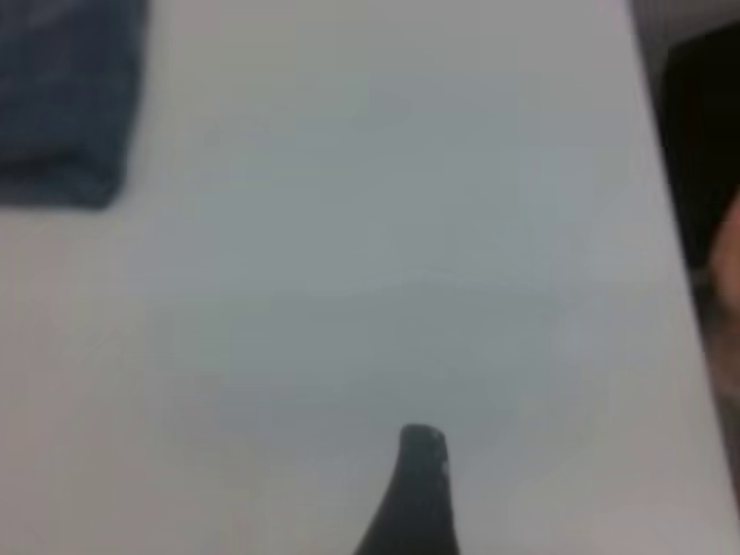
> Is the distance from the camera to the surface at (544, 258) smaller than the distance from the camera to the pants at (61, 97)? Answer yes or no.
yes
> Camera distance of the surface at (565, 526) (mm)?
403 mm
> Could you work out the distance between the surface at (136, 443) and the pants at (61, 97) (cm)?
29.7 cm
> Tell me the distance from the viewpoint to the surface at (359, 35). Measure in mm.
603 mm
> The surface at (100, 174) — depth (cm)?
53.2 cm
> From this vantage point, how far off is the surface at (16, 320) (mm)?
484 mm
